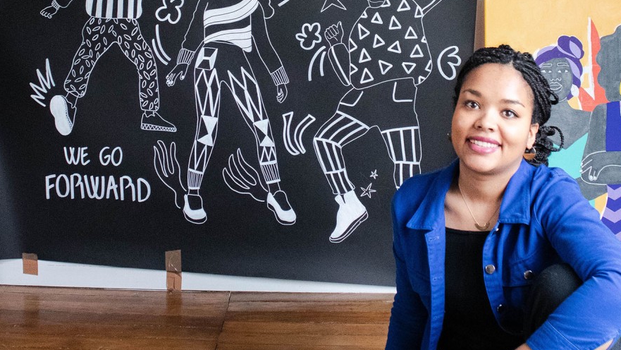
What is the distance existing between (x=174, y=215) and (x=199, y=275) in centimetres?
26

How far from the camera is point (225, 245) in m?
2.95

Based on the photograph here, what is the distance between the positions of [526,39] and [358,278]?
1075mm

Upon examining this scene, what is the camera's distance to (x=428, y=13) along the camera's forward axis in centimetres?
274

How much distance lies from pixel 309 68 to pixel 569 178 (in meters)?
1.22

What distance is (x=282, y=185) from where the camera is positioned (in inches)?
114

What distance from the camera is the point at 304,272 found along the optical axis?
9.66 feet

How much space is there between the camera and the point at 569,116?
2673 millimetres

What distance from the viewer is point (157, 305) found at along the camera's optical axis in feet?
9.53

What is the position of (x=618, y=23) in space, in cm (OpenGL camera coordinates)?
(108, 53, -264)

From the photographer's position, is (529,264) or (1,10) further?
(1,10)

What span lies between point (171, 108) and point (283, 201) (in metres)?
0.54

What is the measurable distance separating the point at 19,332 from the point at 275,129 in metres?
1.13

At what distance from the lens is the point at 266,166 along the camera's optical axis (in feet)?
9.42

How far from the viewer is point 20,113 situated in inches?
115

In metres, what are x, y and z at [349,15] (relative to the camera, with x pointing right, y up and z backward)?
(0.14, 0.58, -2.76)

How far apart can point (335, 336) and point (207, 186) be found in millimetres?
739

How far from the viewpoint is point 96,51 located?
2.85m

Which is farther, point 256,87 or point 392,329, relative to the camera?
point 256,87

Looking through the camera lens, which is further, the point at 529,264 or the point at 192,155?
the point at 192,155

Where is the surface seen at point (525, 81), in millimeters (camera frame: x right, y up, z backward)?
(494, 214, -1745)
